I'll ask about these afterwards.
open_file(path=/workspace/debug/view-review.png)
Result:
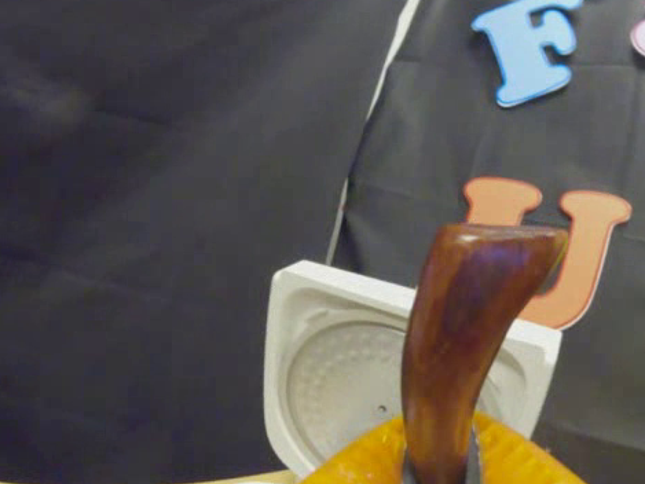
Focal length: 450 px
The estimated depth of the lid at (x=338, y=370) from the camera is 36cm.
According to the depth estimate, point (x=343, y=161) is 105cm from the camera.
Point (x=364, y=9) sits 107cm from the camera.
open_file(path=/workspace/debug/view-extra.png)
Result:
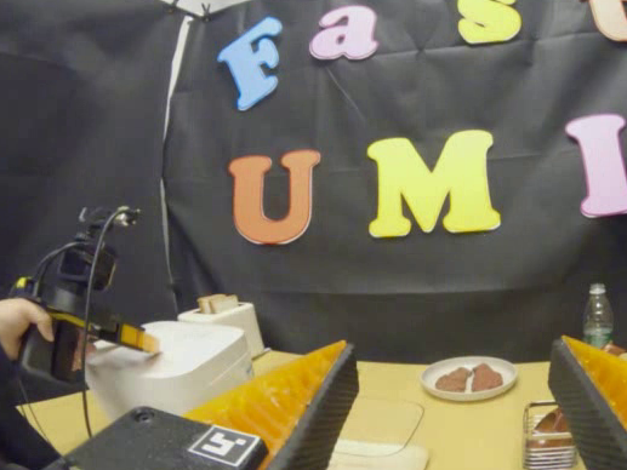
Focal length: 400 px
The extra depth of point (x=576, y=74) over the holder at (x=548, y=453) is 47cm.
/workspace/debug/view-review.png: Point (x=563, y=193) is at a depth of 70cm.
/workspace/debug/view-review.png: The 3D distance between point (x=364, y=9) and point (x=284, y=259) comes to 79cm.
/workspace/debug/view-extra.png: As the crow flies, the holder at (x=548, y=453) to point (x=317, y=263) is 84cm.
